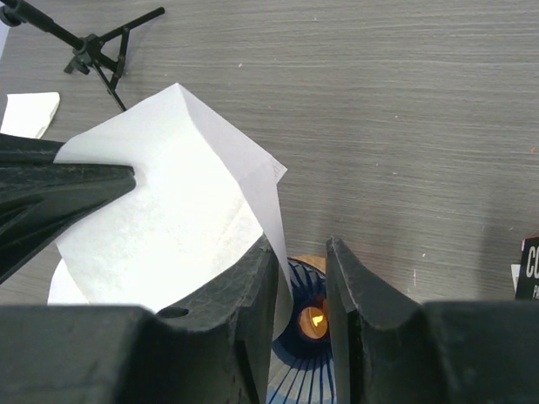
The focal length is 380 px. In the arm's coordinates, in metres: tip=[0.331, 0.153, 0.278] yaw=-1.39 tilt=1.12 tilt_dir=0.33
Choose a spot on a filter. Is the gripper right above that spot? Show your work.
Filter: at (300, 365)
Going straight down, the gripper lands at: (380, 270)
Gap right in the image ≈ -0.042 m
Gap up in the image ≈ -0.070 m
Image right, in the arm's axes = (cos(yaw), sin(yaw)) = (cos(-1.39), sin(-1.39)) = (0.180, -0.984)
Image up, in the arm's axes = (-sin(yaw), cos(yaw)) = (0.984, 0.180)
Move = gap right · image right + gap up · image up = -0.042 · (0.180, -0.984) + (-0.070) · (0.984, 0.180) = (-0.076, 0.029) m
Goal = tip + move = (0.331, 0.153) + (-0.076, 0.029) = (0.255, 0.182) m
Length of the move = √((-0.076)² + 0.029²) = 0.081 m
Lined up (within 0.02 m)? 0.081 ≥ 0.02, so no
